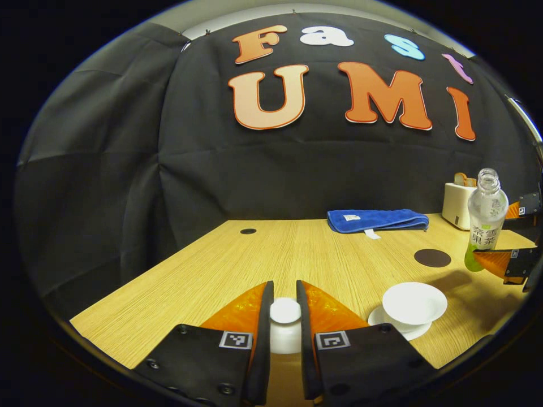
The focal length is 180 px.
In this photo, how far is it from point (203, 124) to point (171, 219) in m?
0.46

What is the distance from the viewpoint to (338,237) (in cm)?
50.3

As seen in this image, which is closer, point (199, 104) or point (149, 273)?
point (149, 273)

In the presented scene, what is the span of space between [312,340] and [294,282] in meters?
0.25

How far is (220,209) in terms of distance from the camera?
0.72 metres

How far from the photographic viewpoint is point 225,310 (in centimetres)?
9.4

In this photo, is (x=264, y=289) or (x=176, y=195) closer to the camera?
(x=264, y=289)

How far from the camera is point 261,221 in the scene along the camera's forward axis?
0.70 m

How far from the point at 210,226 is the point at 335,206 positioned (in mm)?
512

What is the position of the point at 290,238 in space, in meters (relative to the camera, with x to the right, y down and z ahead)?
(0.055, 0.119, 0.523)

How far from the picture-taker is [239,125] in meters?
0.61

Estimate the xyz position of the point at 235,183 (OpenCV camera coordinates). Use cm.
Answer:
(-13.7, -8.4, 67.3)

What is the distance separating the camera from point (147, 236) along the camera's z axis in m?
0.56

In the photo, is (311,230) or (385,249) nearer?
(385,249)

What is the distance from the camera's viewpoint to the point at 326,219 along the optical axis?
0.68m

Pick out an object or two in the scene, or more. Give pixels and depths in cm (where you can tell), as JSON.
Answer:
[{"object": "wooden table", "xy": [259, 260], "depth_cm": 39.3}, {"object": "bottle", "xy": [486, 218]}, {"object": "folded blue towel", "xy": [378, 220], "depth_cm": 52.0}, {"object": "round dark coaster", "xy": [432, 258], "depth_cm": 27.0}, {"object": "white teacup lid", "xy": [285, 316], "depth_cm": 9.1}, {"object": "small white box", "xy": [457, 204]}]

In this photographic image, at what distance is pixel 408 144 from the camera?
1.584 feet

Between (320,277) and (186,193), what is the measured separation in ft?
1.96
